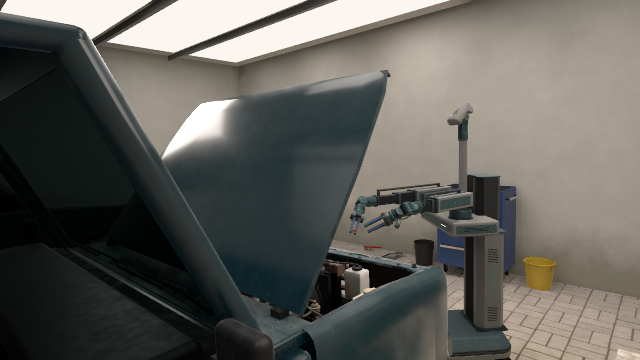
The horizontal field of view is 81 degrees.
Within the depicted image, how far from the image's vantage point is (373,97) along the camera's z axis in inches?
56.46

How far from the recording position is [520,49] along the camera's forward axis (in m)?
3.88

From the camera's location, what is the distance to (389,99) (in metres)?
4.96

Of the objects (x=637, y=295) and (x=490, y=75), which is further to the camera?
(x=490, y=75)

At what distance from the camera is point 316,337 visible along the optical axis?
3.361 ft

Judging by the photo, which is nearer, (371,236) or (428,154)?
(428,154)

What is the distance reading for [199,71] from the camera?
21.379 ft

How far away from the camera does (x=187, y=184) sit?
72.71 inches

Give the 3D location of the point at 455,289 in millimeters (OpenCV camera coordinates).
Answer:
(1356, 1095, 3770)

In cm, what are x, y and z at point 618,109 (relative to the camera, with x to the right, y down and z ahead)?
(268.8, -63.5, 339.4)

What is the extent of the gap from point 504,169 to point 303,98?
10.485ft

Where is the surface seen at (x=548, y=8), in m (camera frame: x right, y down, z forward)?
(2.230, -1.674, 3.679)

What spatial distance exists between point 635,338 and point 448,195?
1.96 m

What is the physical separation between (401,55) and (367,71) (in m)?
0.54

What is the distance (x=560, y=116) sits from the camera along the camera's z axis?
3.70 m

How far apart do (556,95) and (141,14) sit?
437.2 cm

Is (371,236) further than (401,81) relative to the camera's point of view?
Yes

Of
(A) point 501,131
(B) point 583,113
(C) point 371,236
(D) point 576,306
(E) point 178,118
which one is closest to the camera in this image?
(D) point 576,306

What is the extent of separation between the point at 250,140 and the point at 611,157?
11.348 ft

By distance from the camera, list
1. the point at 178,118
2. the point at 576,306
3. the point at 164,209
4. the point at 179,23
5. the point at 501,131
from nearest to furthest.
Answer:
1. the point at 164,209
2. the point at 576,306
3. the point at 501,131
4. the point at 179,23
5. the point at 178,118

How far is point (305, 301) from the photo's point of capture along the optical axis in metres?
1.09

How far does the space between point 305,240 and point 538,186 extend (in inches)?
138.91

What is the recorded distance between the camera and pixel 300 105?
165.5 cm
